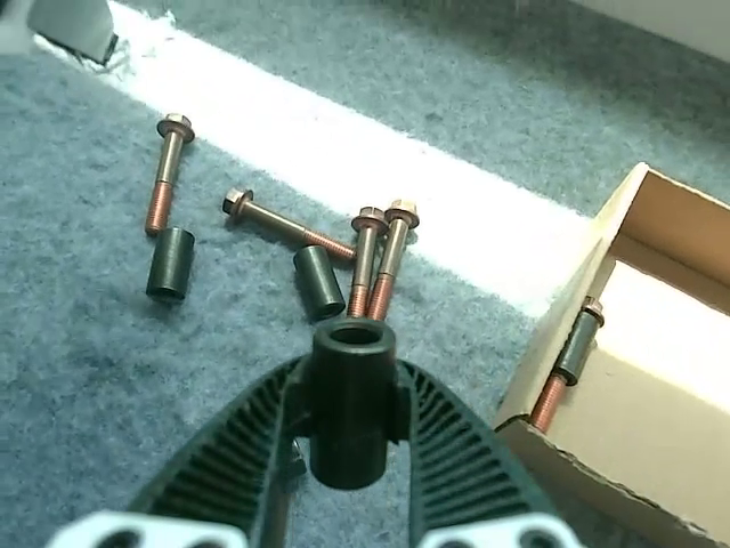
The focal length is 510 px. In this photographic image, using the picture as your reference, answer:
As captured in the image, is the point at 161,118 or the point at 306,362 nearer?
the point at 306,362

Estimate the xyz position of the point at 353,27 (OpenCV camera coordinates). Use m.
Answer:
(-0.017, -0.175, 0.366)

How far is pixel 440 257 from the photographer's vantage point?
11.06 inches

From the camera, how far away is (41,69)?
320 millimetres

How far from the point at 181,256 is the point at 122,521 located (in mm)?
197

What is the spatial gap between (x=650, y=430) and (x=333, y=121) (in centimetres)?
24.3

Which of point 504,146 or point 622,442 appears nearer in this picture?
point 622,442

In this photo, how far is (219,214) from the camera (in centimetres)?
28.1

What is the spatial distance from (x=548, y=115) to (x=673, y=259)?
12.2cm

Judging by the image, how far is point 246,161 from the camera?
30.0 centimetres

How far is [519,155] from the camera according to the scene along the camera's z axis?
0.323 meters

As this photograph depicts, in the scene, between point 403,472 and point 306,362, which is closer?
point 306,362

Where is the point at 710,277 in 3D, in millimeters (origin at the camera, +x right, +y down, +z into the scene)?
(186, 2, 288)

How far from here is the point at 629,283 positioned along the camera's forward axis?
0.927 ft

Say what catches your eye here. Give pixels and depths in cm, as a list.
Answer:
- black held sleeve (354, 401): 11.2 cm

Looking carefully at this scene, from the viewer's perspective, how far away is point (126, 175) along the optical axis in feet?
0.943

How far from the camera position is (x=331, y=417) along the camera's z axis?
0.114 m

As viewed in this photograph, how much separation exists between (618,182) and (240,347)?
0.245 m
